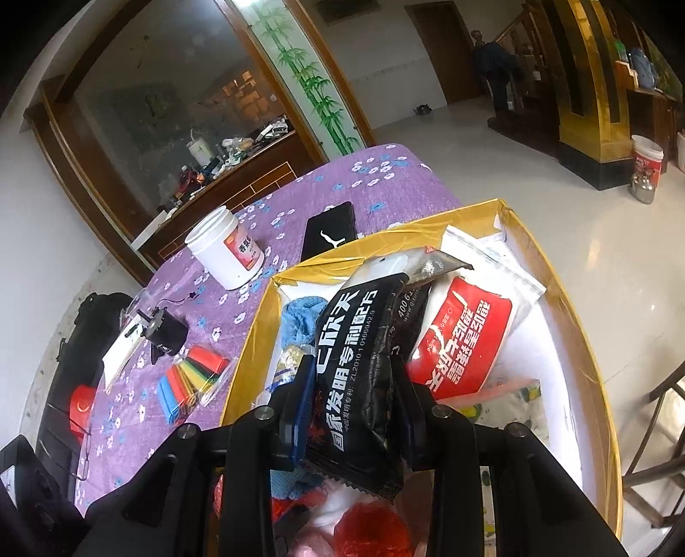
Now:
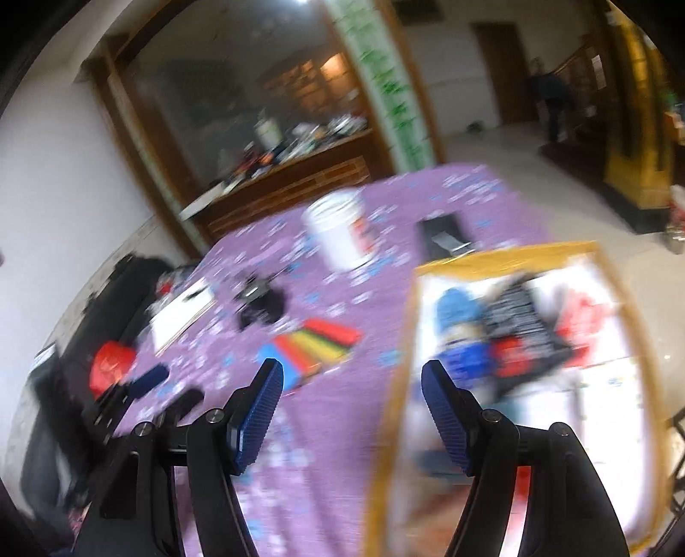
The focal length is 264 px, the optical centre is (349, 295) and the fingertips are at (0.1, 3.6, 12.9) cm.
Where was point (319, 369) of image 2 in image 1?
[196, 399]
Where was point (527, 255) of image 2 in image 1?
[394, 236]
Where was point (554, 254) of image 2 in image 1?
[430, 227]
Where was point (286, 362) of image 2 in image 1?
[171, 395]
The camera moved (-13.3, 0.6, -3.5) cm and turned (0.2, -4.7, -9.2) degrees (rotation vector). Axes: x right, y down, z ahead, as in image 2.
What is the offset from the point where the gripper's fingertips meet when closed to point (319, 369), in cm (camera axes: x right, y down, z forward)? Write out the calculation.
Match in image 1: (196, 399)
Lens distortion: too large to triangulate
Estimated depth ≈ 29.5 cm
Right of the camera ≈ -3.4 cm
Down from the camera ≈ 8.5 cm
From the fingertips = (right, down, depth) - fingertips = (-3.4, 8.5, 29.5) - (0.1, 3.6, 12.9) = (-3.5, 4.9, 16.6) cm
Between the fingers? no
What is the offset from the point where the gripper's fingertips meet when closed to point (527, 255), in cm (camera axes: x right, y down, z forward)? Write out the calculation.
Match in image 1: (394, 236)
Lens distortion: too large to triangulate
Estimated depth ≈ 24.4 cm
Right of the camera ≈ 19.9 cm
Down from the camera ≈ -4.5 cm
From the fingertips = (right, down, depth) - fingertips = (19.9, -4.5, 24.4) - (0.1, 3.6, 12.9) = (19.8, -8.1, 11.5) cm
Between the fingers? no
